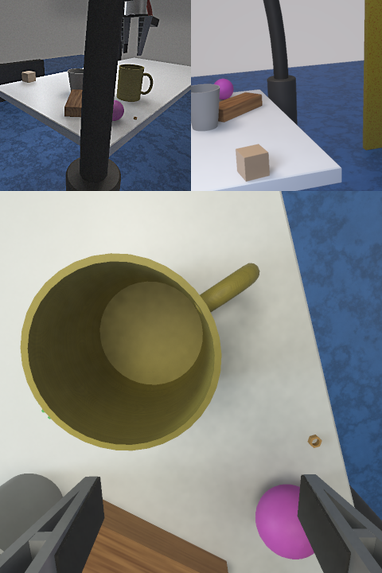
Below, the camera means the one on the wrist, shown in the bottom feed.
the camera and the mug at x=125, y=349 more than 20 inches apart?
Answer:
no
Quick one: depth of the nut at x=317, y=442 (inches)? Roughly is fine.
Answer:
10 inches
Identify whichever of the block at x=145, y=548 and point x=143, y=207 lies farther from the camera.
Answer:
the block at x=145, y=548
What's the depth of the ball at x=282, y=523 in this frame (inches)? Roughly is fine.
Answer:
9 inches
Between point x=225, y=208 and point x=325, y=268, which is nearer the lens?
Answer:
point x=225, y=208
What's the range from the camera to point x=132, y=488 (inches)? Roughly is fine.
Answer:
11 inches
